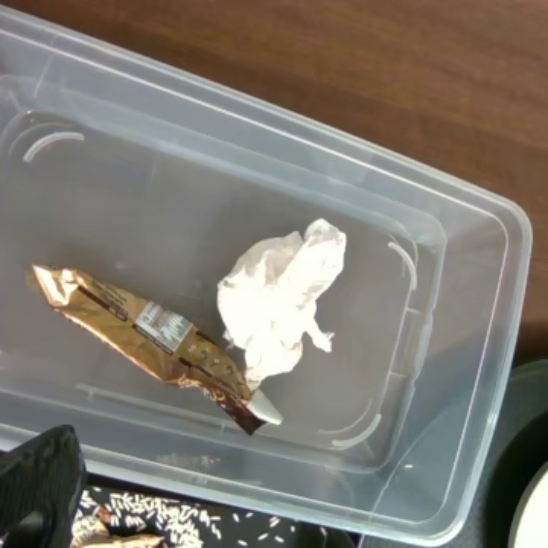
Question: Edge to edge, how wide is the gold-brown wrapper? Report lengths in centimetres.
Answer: 3.7

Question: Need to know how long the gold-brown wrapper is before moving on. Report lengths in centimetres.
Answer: 14.5

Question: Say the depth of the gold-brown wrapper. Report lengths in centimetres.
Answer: 29.7

